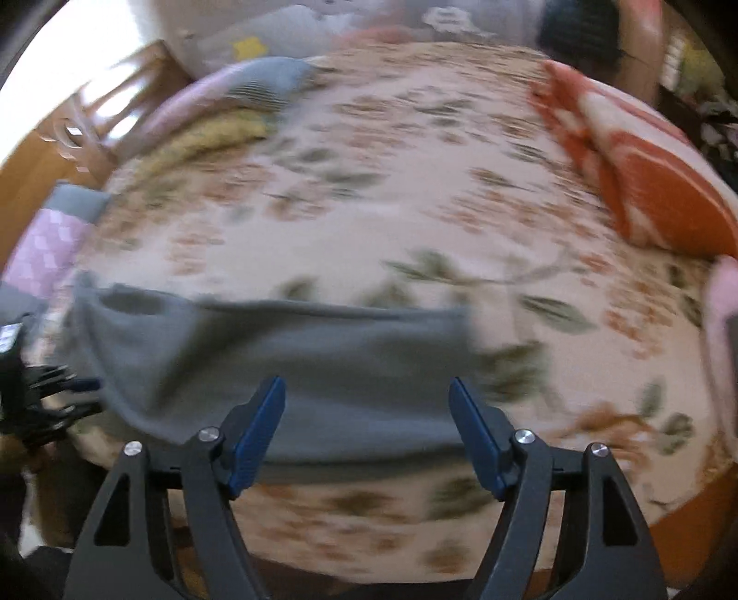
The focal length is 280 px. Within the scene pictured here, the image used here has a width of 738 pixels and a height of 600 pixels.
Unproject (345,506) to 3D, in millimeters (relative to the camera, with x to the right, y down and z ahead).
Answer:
(-16, 162, 187)

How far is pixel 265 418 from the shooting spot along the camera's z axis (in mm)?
92

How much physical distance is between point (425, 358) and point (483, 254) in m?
0.13

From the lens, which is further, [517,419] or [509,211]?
[509,211]

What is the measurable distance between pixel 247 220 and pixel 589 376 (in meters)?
0.47

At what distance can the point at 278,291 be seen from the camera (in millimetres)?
305

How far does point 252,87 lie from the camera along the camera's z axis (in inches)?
17.84

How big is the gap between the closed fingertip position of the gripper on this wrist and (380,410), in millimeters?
92

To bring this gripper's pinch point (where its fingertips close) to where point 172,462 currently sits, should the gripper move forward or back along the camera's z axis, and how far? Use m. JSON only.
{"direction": "back", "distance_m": 0.068}

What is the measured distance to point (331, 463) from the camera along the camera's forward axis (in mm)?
197

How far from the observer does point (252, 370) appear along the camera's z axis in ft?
0.80

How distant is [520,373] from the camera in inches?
8.02

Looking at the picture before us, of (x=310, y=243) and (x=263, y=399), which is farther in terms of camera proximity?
(x=310, y=243)

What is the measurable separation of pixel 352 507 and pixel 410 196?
34.6 cm

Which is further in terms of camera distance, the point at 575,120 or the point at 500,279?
the point at 575,120

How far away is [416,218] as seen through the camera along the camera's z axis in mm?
319

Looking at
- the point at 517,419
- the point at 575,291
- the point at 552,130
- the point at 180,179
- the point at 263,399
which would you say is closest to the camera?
the point at 263,399

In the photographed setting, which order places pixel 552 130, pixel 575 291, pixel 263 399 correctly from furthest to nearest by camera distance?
pixel 552 130, pixel 575 291, pixel 263 399

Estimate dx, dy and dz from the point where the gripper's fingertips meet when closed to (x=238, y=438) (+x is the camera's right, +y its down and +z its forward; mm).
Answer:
(-40, 5, -55)

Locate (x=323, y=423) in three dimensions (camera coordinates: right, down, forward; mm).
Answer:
(-34, 94, 210)

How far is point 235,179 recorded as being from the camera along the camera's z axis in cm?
46.8

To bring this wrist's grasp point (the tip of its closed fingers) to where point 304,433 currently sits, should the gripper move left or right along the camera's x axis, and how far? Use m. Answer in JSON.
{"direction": "left", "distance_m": 0.050}

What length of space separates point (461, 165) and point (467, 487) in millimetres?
395

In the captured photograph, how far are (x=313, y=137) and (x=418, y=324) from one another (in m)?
0.45

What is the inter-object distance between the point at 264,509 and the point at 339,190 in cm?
39.6

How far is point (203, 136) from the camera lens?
510 millimetres

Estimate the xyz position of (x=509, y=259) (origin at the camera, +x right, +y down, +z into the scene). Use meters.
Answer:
(0.148, -0.046, 0.262)
